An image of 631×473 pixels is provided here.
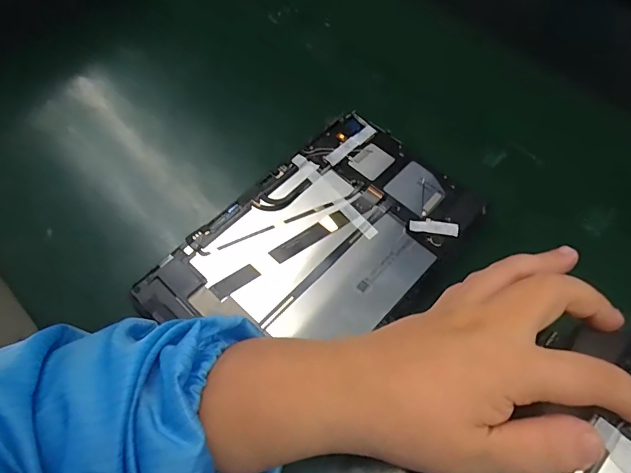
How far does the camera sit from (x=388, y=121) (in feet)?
1.26

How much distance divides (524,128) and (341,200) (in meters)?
0.20

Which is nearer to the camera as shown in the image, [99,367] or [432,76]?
[99,367]

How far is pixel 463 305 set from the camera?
21.0cm

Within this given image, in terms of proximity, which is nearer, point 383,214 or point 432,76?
point 383,214

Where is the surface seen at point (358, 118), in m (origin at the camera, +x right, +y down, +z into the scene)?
(0.038, -0.103, 0.376)

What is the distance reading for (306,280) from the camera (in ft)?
1.00

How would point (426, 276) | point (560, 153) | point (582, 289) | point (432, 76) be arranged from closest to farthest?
1. point (582, 289)
2. point (426, 276)
3. point (560, 153)
4. point (432, 76)

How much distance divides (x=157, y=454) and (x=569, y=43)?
60.8 cm

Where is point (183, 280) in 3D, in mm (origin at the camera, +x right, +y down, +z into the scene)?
(-92, 30, 298)

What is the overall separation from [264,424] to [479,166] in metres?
0.28

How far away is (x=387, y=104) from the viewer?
0.40m

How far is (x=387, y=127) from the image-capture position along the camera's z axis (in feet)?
1.24

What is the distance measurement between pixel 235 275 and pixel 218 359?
96 millimetres

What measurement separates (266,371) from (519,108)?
1.221ft

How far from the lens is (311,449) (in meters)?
0.20

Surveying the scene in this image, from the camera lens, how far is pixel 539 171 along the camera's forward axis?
0.37 metres

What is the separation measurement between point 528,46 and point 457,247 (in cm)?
34.8

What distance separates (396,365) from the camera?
190 mm

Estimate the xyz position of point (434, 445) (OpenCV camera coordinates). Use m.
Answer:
(0.048, 0.085, 0.175)

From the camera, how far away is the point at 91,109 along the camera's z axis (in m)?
0.56

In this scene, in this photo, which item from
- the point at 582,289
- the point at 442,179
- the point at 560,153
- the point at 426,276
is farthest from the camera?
the point at 560,153

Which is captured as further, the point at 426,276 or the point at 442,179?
the point at 442,179
